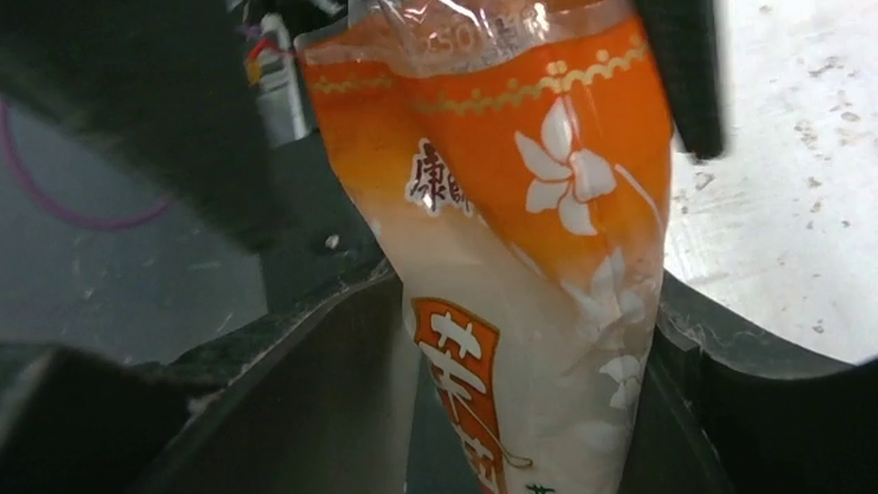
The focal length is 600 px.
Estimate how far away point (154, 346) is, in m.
0.430
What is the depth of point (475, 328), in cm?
8.8
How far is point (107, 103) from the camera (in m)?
0.101
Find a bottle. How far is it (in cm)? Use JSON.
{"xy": [511, 45], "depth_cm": 7.0}
